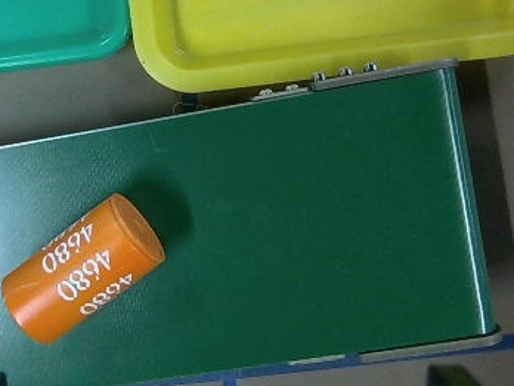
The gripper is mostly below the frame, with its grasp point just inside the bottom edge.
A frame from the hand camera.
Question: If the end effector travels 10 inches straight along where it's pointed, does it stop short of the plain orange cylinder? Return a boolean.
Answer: false

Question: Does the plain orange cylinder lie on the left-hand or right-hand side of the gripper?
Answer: left

